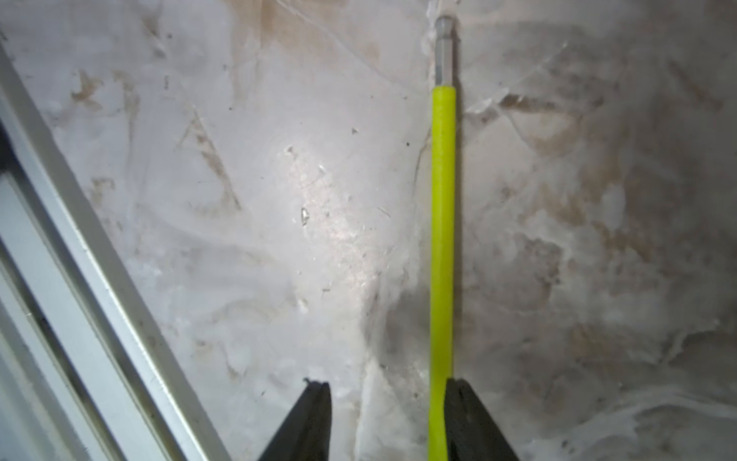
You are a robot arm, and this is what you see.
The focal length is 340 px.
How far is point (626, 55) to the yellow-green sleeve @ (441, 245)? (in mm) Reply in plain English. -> 72 millimetres or so.
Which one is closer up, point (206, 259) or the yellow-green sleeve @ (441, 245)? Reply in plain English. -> The yellow-green sleeve @ (441, 245) is nearer the lens.
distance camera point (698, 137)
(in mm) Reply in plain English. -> Close to 86 millimetres.
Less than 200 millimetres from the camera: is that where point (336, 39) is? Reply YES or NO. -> YES.
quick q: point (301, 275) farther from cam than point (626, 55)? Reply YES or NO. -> YES.
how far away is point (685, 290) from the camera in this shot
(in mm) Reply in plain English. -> Depth: 94 millimetres.
